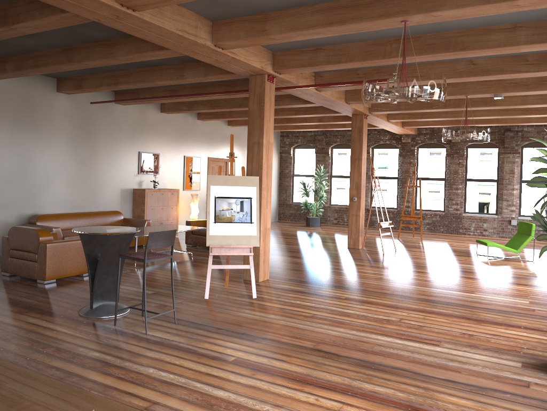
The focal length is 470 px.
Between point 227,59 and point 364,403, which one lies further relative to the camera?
point 227,59

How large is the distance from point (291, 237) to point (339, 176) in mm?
4474

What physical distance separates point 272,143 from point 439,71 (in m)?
2.76

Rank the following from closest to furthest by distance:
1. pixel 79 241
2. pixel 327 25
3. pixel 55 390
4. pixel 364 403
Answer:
pixel 55 390
pixel 364 403
pixel 327 25
pixel 79 241

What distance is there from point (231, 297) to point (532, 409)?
3.64m

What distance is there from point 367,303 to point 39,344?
3744mm

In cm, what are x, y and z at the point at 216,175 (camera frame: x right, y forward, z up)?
(-77, 635, 10)

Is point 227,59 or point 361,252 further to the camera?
point 361,252

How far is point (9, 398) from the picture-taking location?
6.70ft

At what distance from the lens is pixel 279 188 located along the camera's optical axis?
17420 mm

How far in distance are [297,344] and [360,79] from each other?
481cm

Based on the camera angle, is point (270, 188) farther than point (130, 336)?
Yes

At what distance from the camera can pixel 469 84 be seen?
27.3ft

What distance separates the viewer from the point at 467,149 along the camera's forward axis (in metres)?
14.4

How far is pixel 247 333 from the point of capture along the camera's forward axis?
470 cm

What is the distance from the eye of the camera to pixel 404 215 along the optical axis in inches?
516

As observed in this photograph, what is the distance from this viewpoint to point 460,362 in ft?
13.5

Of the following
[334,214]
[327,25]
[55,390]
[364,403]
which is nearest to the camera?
[55,390]

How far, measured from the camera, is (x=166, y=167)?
12193 millimetres

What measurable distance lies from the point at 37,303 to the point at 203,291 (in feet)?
6.56

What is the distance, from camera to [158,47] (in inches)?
239

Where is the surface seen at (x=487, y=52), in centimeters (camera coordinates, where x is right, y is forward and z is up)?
(256, 565, 156)

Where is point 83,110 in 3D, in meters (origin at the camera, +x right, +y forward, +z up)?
(-4.00, 9.96, 1.53)
